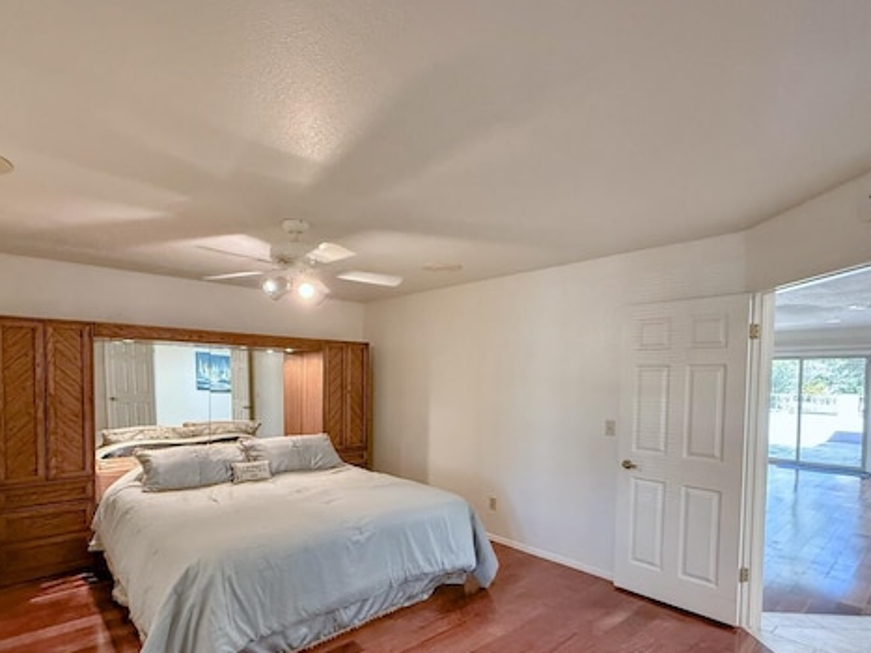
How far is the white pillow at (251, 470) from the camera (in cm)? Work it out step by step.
Edge pixels: (231, 473), (270, 470)
Physical span ≈ 30.8 cm
Span in pixels = sqrt((270 - 231)^2 + (473 - 470)^2) = 39 px
Focal length ≈ 480 px
Distance = focal length * physical span / span in pixels = 480 * 30.8 / 39 = 379.1 cm
